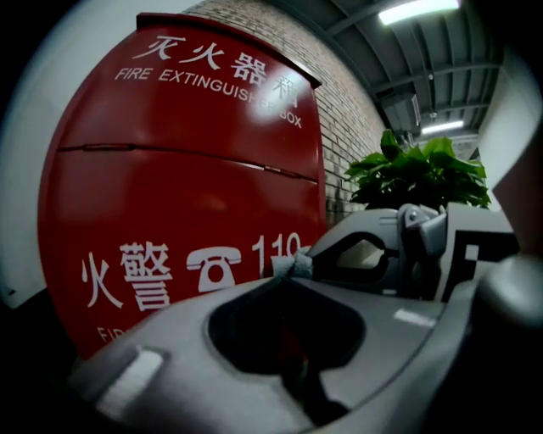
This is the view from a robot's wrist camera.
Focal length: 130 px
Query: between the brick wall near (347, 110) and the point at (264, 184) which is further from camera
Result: the brick wall near (347, 110)
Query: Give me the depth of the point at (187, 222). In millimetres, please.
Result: 87mm
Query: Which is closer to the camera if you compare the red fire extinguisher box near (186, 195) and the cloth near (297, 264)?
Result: the red fire extinguisher box
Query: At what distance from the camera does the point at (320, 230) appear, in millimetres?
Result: 181mm
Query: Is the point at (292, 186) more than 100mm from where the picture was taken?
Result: yep
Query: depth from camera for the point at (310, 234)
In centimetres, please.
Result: 16.8cm
